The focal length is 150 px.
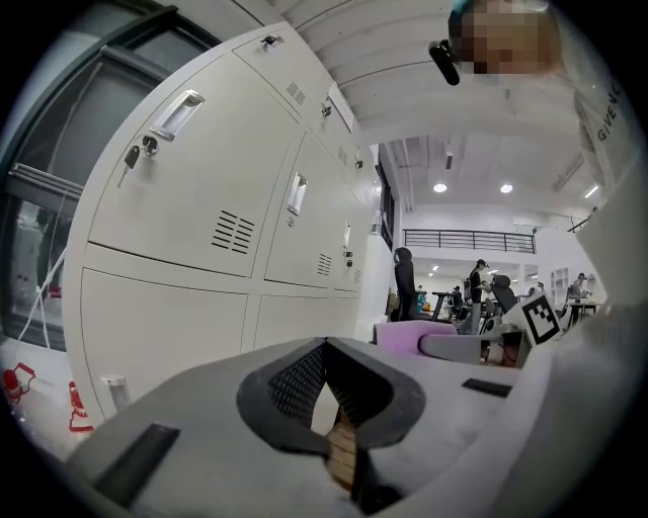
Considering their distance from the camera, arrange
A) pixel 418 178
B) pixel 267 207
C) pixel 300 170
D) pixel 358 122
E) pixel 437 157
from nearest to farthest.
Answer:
pixel 267 207, pixel 300 170, pixel 358 122, pixel 437 157, pixel 418 178

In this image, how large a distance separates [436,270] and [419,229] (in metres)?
1.830

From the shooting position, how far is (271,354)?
74 mm

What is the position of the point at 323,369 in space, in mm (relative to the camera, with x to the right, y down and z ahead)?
(-1, 76, 90)

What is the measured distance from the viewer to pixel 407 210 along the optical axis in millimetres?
5998

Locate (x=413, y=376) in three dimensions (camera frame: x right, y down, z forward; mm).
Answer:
(39, 51, 51)

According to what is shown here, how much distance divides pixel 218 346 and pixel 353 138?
0.942 m

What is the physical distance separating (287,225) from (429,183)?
6404 millimetres

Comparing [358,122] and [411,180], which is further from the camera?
[411,180]

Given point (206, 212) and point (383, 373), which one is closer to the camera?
point (383, 373)

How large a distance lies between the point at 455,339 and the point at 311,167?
0.488 metres

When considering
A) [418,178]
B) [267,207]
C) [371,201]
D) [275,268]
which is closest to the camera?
[267,207]

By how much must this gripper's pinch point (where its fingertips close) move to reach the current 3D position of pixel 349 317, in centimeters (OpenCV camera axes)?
(10.8, 21.9, 56.8)

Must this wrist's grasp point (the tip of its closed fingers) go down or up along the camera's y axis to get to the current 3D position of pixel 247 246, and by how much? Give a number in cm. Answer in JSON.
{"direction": "up", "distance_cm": 7.6}

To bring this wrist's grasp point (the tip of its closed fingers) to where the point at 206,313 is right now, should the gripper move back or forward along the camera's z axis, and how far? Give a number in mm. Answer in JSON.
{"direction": "forward", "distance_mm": 92}

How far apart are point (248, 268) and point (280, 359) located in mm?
237

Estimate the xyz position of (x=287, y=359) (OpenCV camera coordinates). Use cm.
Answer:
(-1.9, 5.2, 6.9)

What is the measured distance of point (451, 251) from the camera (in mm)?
4965

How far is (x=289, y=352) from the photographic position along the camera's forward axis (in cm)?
7.9

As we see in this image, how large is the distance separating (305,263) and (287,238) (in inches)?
3.58

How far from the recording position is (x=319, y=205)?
0.444 m

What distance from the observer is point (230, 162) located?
0.717ft

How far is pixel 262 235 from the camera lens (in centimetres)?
29.2

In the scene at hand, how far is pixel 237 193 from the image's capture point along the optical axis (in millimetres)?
239

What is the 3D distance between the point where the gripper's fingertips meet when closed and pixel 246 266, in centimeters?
22.3

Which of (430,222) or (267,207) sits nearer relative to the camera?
(267,207)

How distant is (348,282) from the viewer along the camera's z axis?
64.3cm
